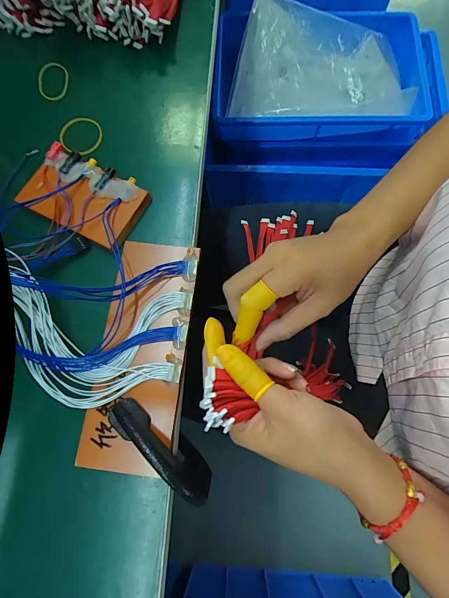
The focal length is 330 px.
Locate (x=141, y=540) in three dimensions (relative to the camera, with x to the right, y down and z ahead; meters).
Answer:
(-0.064, 0.186, 0.255)

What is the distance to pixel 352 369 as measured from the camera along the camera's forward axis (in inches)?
15.54

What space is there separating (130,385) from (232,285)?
0.390ft

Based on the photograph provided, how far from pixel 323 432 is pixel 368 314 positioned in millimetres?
211

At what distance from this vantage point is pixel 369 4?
1003 mm

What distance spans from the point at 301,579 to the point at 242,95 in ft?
3.724

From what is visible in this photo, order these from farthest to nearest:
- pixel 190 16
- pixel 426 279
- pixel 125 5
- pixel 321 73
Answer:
pixel 321 73 > pixel 190 16 > pixel 125 5 > pixel 426 279

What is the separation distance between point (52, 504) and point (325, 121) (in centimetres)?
77.0

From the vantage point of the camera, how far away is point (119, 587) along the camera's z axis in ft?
0.806

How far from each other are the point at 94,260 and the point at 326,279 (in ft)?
0.735

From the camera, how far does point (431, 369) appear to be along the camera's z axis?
0.747 feet

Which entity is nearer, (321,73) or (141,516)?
(141,516)

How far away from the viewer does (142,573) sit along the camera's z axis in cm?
24.8

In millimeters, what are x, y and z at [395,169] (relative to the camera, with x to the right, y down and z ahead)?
(178, -135, 345)

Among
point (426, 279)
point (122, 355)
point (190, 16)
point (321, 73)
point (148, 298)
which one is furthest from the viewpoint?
point (321, 73)

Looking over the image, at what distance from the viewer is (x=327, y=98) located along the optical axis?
72.9 cm

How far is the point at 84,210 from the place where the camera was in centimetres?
33.1

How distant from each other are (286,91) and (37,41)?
0.483m

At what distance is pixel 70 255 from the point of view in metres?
0.321

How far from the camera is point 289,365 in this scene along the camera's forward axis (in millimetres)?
271

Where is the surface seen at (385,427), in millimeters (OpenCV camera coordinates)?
(178, 142, 366)

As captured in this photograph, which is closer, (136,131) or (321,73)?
(136,131)
